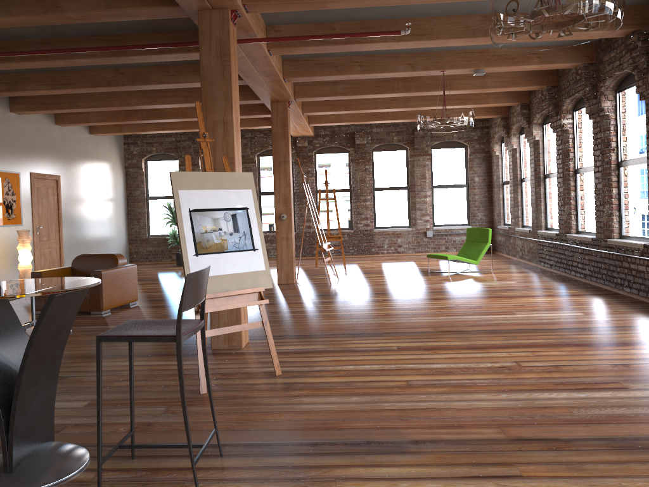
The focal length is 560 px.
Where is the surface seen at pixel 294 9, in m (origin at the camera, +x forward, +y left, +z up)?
(5.27, 0.28, 1.95)

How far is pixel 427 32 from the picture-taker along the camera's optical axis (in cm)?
641

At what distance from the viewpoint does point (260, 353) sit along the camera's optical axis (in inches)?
194

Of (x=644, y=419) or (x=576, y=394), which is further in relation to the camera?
(x=576, y=394)

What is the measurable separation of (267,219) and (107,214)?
387 cm

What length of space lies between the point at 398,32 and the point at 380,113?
652cm

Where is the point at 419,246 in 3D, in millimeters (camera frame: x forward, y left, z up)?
(14184, -2410, -728)

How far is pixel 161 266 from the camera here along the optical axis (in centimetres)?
1363

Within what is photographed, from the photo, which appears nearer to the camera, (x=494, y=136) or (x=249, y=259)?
(x=249, y=259)

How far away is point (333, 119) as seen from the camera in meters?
12.3

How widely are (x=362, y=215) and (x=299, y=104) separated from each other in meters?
4.60

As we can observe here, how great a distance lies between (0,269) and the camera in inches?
366

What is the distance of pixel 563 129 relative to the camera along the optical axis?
913 centimetres

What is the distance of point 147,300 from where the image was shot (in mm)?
8220

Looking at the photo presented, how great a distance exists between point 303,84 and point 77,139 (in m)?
5.65

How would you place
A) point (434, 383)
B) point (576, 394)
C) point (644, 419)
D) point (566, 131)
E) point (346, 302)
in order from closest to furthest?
point (644, 419) < point (576, 394) < point (434, 383) < point (346, 302) < point (566, 131)

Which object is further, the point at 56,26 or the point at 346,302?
the point at 346,302

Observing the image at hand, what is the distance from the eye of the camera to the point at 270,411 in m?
3.49

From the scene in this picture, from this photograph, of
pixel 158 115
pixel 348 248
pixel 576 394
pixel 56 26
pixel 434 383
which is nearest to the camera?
pixel 576 394

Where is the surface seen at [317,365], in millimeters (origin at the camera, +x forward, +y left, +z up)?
(4476, 58, -1179)

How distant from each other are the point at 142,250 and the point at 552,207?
9927 millimetres

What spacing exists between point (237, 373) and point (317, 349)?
0.90 metres

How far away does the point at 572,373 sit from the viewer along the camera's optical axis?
4028mm
